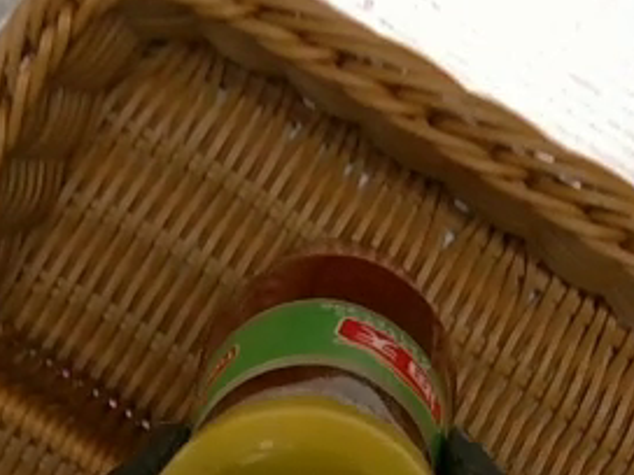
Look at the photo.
Estimate the real-world distance between pixel column 248, row 471 and pixel column 395, row 57. Measure in inches. Answer: 5.7
So how far away from us is pixel column 175, row 133 in this picture? Measure in inches. Answer: 11.0
Measure pixel column 497, row 213 to pixel column 348, row 350, straight line. Measure in inches. Answer: 5.4
If I'm looking through this camera, how far away is pixel column 497, row 213? Measure in inches. Answer: 10.1
What is the depth value of pixel column 513, row 164? Measure in inches. Answer: 8.9
